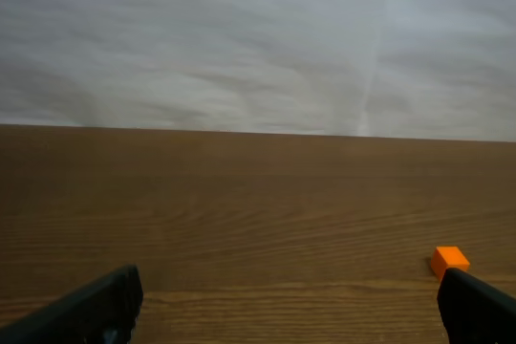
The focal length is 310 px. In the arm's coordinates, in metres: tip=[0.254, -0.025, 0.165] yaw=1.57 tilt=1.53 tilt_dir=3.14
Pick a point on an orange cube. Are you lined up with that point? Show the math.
Orange cube: pixel (449, 258)
Spot straight below the gripper: below the picture
Error right in the picture ≈ 0.182 m
Error up in the picture ≈ 0.182 m
Picture right, in the arm's axes = (cos(yaw), sin(yaw)) = (cos(1.57), sin(1.57)) = (0.001, 1.000)
Picture up, in the arm's axes = (-sin(yaw), cos(yaw)) = (-1.000, 0.001)
Move = error right * picture right + error up * picture up = 0.182 * (0.001, 1.000) + 0.182 * (-1.000, 0.001) = (-0.182, 0.182) m
Target = tip + move = (0.254, -0.025) + (-0.182, 0.182) = (0.072, 0.157) m
Length of the move = sqrt((-0.182)^2 + 0.182^2) = 0.257 m
Lined up (within 0.02 m)? 0.257 >= 0.02, so no
